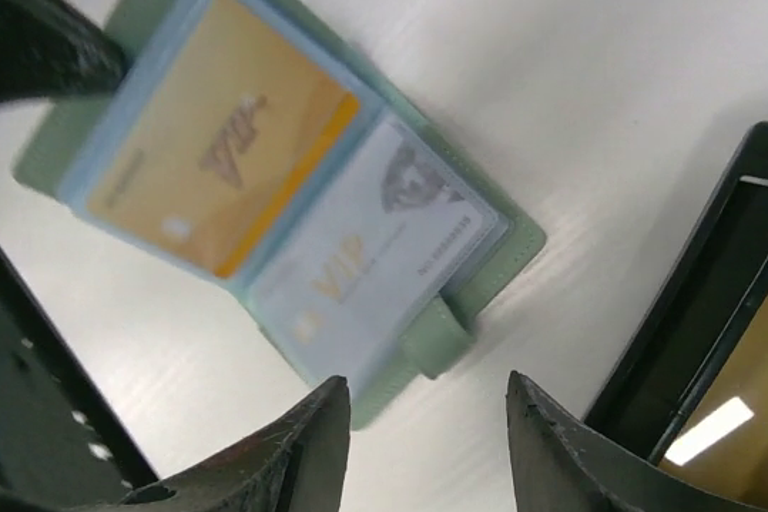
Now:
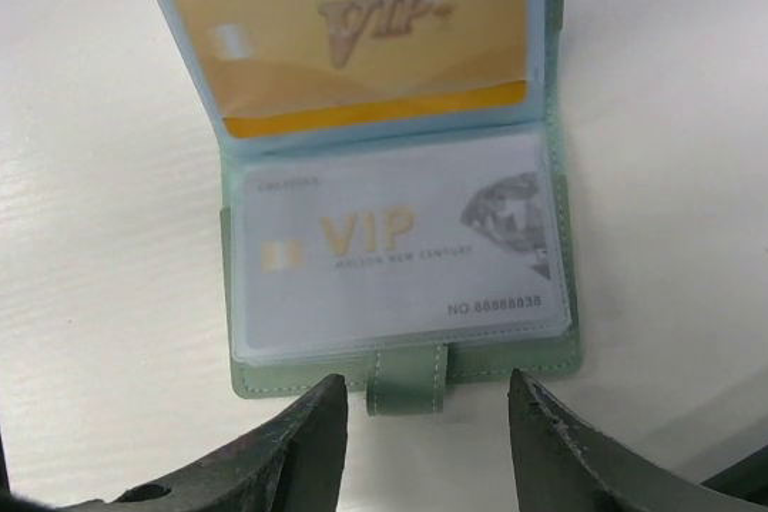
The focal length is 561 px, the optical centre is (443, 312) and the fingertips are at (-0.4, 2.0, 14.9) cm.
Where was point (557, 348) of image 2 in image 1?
[515, 236]
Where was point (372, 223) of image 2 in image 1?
[338, 260]
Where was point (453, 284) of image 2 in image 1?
[411, 254]
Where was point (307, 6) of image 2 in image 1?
[193, 171]
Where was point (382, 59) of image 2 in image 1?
[257, 160]
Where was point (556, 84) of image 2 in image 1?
[378, 74]
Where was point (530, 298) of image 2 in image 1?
[462, 222]
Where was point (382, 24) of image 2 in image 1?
[238, 142]
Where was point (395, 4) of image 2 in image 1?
[234, 125]
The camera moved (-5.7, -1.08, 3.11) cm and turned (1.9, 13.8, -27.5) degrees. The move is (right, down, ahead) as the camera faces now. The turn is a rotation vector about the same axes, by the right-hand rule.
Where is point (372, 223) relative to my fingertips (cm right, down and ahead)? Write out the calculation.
In image 1: (338, 260)
Lens distortion: small
Without the rotation = (338, 260) rotated by (-1.9, -13.8, 27.5) degrees = (230, 196)
Disparity in x = 230 - 372 = -142 px
Pixels from centre = 230 - 443 = -213 px
Depth = (focal length × move right - pixels from centre × move ahead) / disparity = (561 × (-5.7) - (-213) × 3.11) / (-142) = (-3197.7 - (-662.43)) / (-142) = -2535.27 / (-142) = 17.9 cm
Right of the camera = (x - centre x) × depth / focal length = (372 - 443) × 17.9 / 561 = -2.3 cm
Down from the camera = (y - centre y) × depth / focal length = (223 - 312) × 17.9 / 561 = -2.8 cm
From the fingertips = (right, down, depth) - fingertips = (-2.3, -2.8, 17.9) - (-0.4, 2.0, 14.9) = (-1.9, -4.8, 3.0) cm
Between the fingers? no
